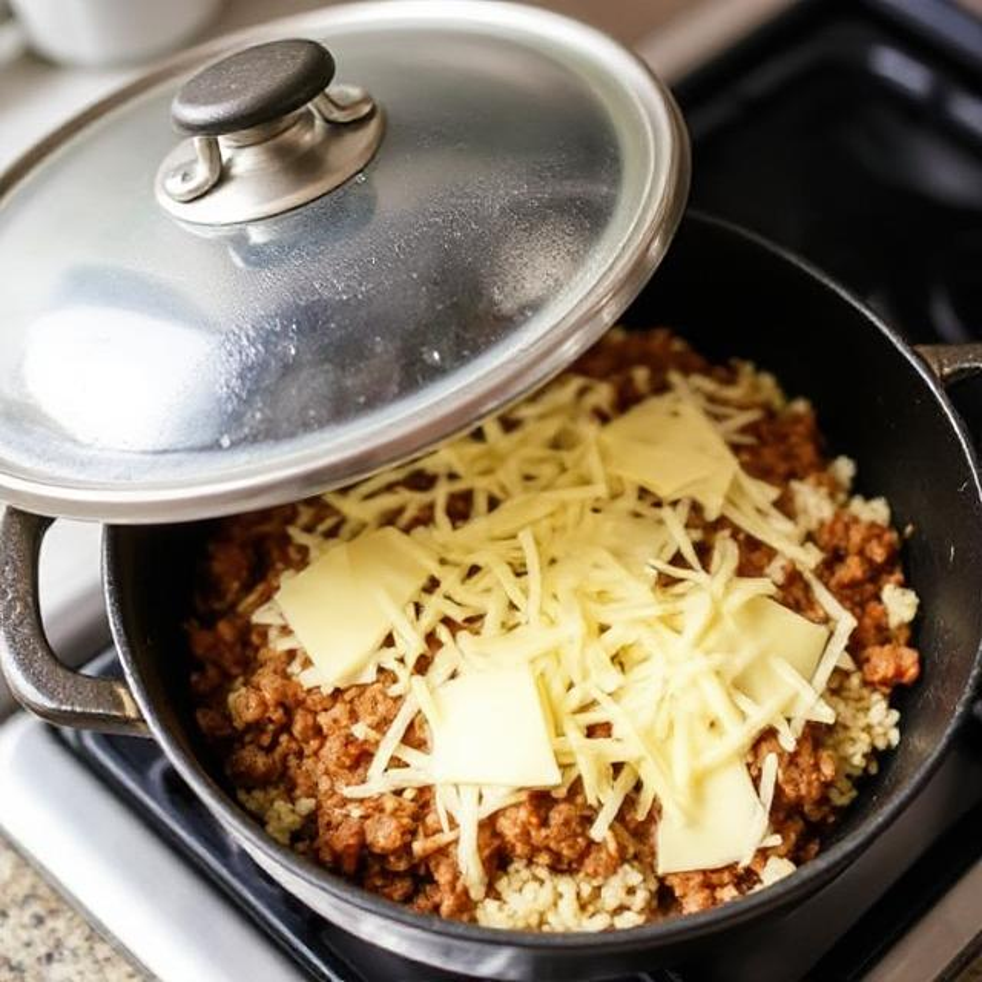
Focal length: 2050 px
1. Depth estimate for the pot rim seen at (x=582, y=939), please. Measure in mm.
approx. 543 mm
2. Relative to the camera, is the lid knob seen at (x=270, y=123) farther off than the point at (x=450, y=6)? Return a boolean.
false
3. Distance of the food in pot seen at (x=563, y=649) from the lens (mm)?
approx. 616 mm
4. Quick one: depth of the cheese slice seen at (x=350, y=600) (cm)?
approx. 63.6 cm
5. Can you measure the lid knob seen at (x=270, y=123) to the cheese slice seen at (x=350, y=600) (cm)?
approx. 15.0 cm
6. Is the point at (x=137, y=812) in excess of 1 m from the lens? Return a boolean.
false
